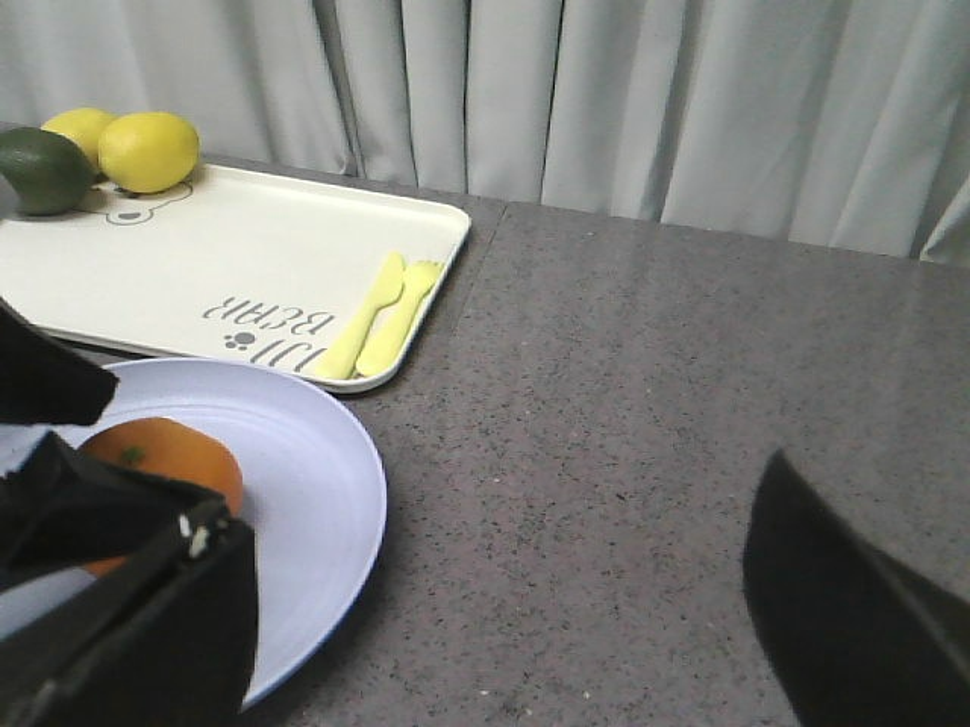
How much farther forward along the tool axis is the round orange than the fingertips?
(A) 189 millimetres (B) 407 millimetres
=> (A)
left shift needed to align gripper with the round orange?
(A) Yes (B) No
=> (A)
